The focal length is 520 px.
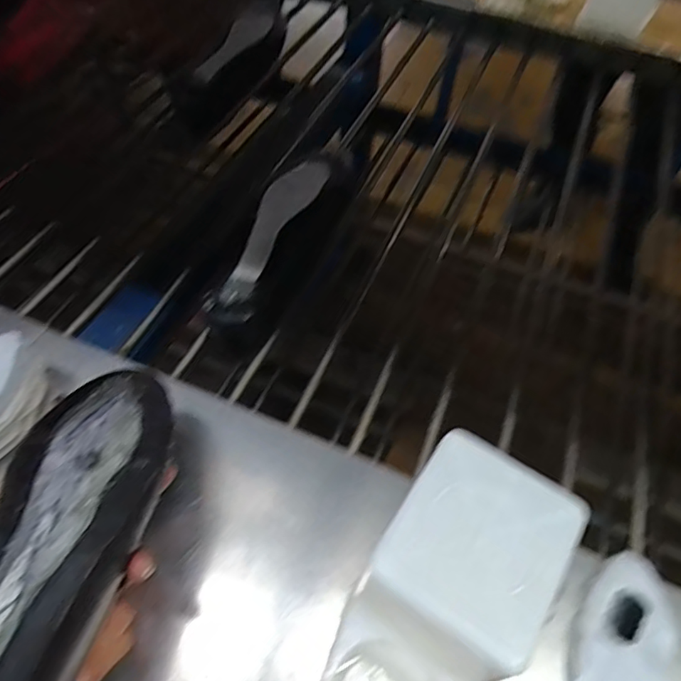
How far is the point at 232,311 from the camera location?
0.517 meters

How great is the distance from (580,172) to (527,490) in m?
0.886

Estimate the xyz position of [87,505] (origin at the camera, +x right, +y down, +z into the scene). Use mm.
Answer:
(-142, 93, 296)

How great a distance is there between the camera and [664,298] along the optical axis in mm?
963

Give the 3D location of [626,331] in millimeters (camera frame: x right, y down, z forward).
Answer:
(505, -15, 923)

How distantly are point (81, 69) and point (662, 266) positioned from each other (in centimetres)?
124.3

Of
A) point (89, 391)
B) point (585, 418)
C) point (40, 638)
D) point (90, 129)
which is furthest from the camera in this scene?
point (90, 129)

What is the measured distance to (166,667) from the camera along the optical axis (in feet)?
1.153

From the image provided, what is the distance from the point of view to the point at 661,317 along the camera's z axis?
92.9 cm

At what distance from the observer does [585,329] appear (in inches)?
36.90

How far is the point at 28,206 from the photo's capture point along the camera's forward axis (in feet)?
3.870

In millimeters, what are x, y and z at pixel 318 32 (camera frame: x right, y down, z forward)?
(-40, -562, 956)

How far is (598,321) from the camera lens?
946mm

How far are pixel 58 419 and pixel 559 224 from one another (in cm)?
96.2

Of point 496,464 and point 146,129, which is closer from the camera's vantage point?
point 496,464

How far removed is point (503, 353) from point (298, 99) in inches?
26.18

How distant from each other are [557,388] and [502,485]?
613 mm

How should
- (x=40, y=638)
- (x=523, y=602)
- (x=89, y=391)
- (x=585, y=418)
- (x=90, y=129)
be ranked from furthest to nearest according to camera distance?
(x=90, y=129) → (x=585, y=418) → (x=89, y=391) → (x=523, y=602) → (x=40, y=638)

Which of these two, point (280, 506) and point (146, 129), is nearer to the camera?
point (280, 506)

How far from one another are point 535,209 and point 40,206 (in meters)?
1.086

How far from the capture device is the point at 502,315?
94.9 cm

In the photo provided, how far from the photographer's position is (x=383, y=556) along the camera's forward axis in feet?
0.980
